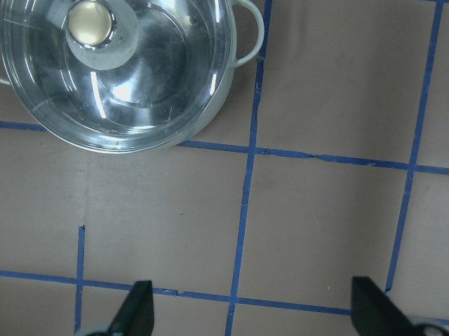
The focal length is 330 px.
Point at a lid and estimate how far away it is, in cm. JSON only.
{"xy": [136, 70], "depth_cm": 43.0}
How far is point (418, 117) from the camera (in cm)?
47.0
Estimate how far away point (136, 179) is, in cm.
49.5
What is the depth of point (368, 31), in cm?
45.6
